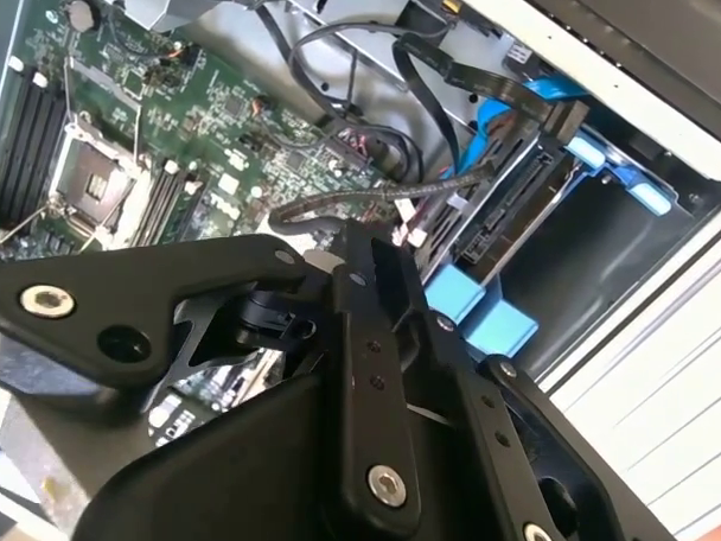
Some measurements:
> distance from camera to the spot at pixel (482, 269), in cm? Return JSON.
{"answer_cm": 21.0}
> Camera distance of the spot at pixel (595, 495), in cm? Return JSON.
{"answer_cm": 8.6}
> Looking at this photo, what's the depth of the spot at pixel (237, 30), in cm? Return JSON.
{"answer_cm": 33.1}
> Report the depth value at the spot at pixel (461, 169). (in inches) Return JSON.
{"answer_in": 9.8}
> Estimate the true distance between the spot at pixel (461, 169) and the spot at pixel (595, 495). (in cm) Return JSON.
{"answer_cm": 18.8}
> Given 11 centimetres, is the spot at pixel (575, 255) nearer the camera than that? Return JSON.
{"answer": false}
